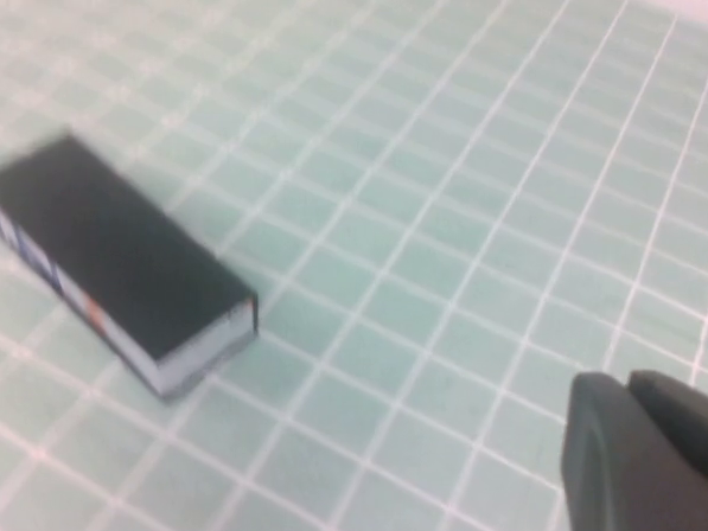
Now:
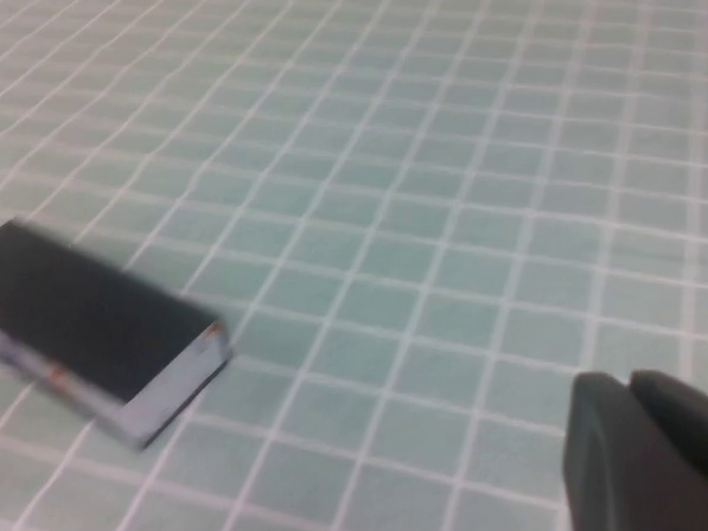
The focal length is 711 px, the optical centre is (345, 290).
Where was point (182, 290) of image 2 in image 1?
[221, 247]
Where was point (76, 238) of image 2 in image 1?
[126, 163]
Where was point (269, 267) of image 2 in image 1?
[307, 243]
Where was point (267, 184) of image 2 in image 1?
[318, 151]
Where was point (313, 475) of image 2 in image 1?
[318, 467]
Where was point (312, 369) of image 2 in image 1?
[332, 362]
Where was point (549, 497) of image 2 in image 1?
out of view
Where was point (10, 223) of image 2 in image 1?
[69, 136]
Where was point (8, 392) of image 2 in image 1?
[43, 308]
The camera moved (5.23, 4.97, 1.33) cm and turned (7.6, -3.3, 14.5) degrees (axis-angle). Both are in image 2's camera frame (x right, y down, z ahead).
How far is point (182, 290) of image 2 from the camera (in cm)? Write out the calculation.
In image 1: (221, 247)
Lens distortion: small
With the camera's turn undone = (221, 247) rotated by (-7.6, 3.3, -14.5) degrees = (267, 368)
Parallax in x = 267 - 182 = 85 px
Pixels from centre = 267 - 345 = -78 px
Depth = (focal length · move right - pixels from centre · move ahead) / parallax = (711 · 5.23 - (-78) · 1.33) / 85 = (3718.53 - (-103.74)) / 85 = 3822.27 / 85 = 45.0 cm
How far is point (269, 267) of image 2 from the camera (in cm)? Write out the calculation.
In image 1: (307, 243)
Lens distortion: small
With the camera's turn undone = (307, 243) rotated by (-7.6, 3.3, -14.5) degrees = (349, 342)
Parallax in x = 349 - 269 = 80 px
Pixels from centre = 349 - 345 = 4 px
Depth = (focal length · move right - pixels from centre · move ahead) / parallax = (711 · 5.23 - 4 · 1.33) / 80 = (3718.53 - 5.32) / 80 = 3713.21 / 80 = 46.4 cm
